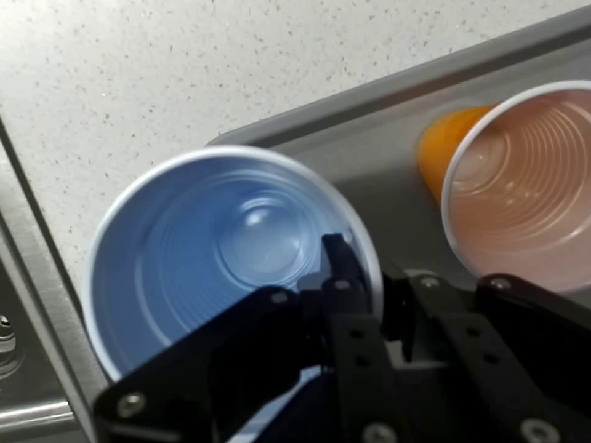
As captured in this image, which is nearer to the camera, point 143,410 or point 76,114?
point 143,410

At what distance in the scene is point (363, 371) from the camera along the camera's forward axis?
8.6 cm

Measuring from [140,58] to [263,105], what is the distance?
0.282 feet

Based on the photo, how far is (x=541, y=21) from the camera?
0.28 m

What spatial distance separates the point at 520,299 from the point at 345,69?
0.21 meters

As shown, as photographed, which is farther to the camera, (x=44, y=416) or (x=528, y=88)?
(x=44, y=416)

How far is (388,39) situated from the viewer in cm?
28.6

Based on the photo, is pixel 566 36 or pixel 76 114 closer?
pixel 566 36

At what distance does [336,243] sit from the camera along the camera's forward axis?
0.512 feet

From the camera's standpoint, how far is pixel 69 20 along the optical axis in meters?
0.28

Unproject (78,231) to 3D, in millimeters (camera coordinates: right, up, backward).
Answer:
(-162, -8, -326)

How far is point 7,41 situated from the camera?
28.4 centimetres

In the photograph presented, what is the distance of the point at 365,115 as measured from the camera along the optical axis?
0.30 metres

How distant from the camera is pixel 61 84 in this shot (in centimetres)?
29.3

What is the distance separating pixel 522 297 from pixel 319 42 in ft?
0.71

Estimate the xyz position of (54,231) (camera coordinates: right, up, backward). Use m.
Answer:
(-0.181, -0.007, -0.326)

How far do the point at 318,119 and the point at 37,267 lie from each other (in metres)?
0.24
